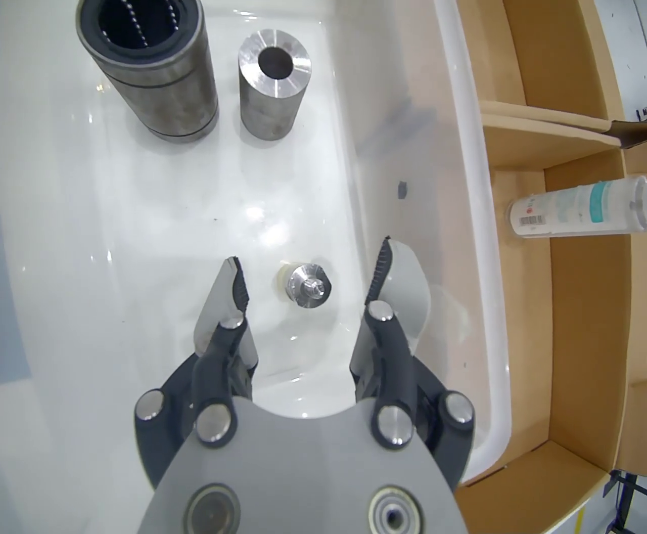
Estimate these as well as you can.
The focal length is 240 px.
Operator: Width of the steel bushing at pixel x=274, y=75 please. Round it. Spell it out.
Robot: Four centimetres
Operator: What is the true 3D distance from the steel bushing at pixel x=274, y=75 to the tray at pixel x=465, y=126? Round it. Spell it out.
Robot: Eleven centimetres
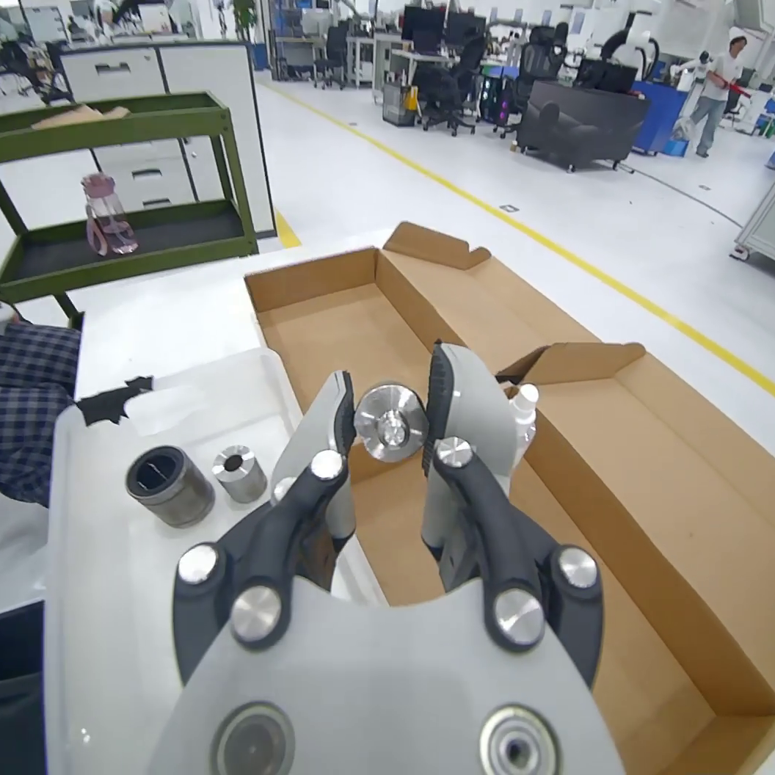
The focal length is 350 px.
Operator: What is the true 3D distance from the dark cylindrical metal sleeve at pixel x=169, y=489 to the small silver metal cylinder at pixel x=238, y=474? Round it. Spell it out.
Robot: Six centimetres
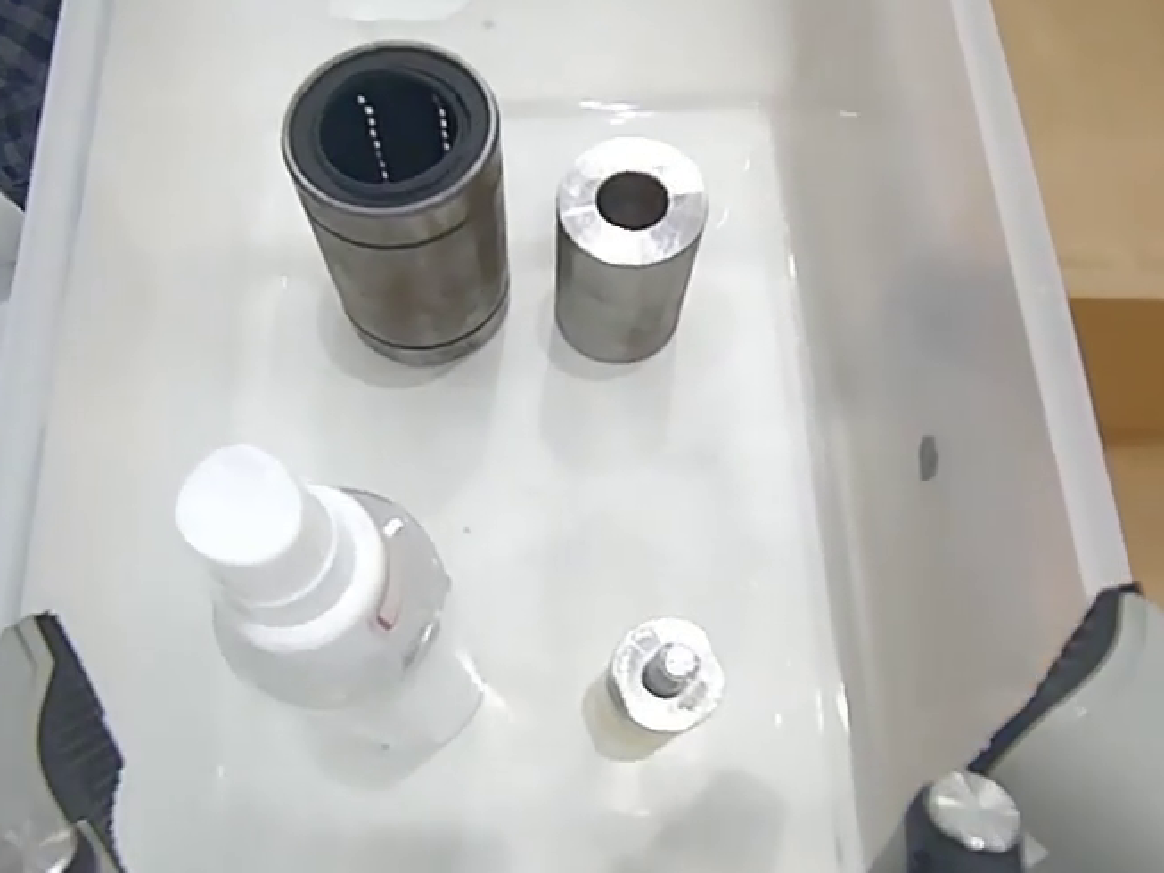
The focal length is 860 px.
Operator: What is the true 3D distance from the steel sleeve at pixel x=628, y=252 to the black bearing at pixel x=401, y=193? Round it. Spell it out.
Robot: Six centimetres
